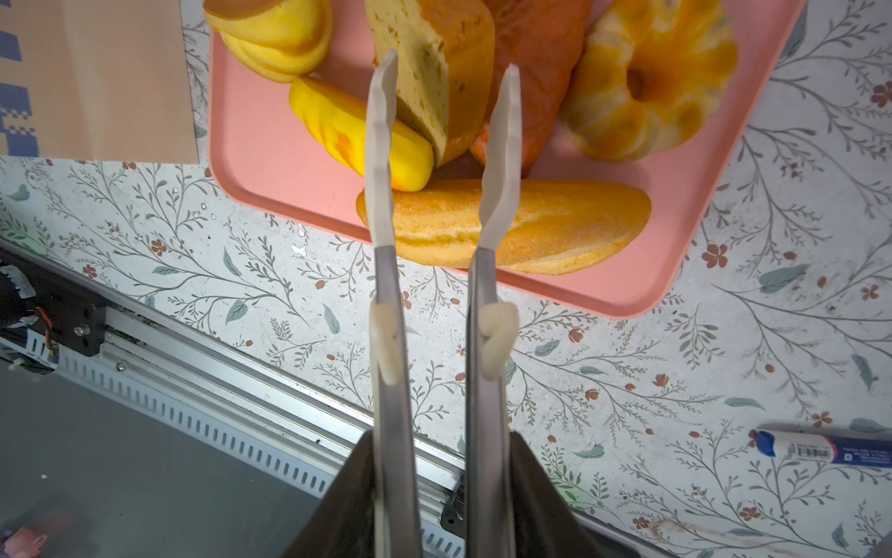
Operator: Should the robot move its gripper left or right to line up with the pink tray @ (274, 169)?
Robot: left
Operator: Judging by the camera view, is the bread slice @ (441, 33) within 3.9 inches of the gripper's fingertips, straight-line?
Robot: no
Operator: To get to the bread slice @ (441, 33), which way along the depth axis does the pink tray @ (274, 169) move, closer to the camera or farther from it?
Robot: closer
